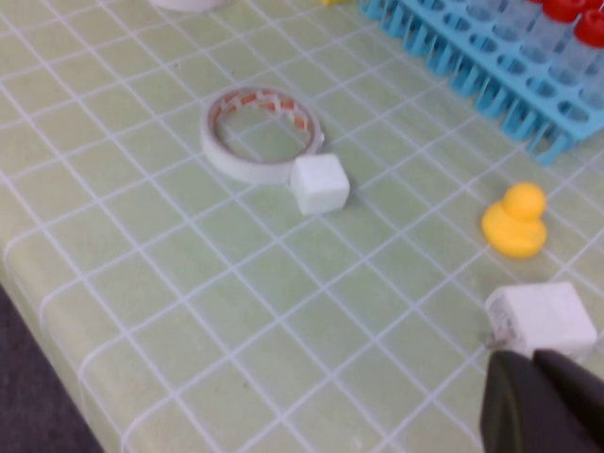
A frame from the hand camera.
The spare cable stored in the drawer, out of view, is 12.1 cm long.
### Nearer to camera: the spot at pixel (152, 432), or the spot at pixel (69, 51)?
The spot at pixel (152, 432).

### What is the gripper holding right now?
Nothing that can be seen

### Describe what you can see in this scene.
Several small items sit on a rounded, pale green surface marked with a grid of light lines. They include a white ring, two white block-shaped objects and a small yellow object shaped like a rubber duck. Part of a blue rack-like object with red round pieces is at the top right, and a dark gripper part shows at the bottom right.

### Estimate depth: the point located at (540, 318). In meters, please. No need to be exact.
Approx. 0.37m.

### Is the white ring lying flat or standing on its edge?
Lying flat

### Give me the depth of the spot at pixel (461, 77). In meters, please. No need to be exact.
Approx. 0.54m.

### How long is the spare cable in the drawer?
12.1 cm

### The spot at pixel (257, 367) and the spot at pixel (29, 61): which is further from the camera?
The spot at pixel (29, 61).

